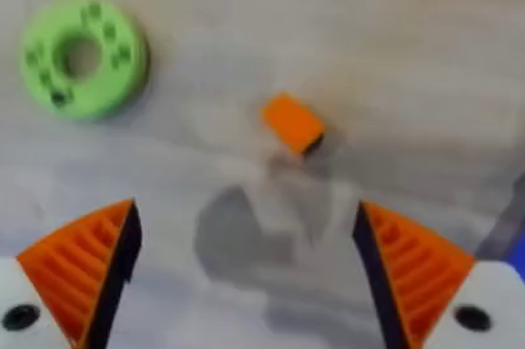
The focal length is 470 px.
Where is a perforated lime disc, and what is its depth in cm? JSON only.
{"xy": [81, 96], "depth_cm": 32.7}
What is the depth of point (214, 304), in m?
0.339
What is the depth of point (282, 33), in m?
0.328
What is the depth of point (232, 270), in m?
0.336
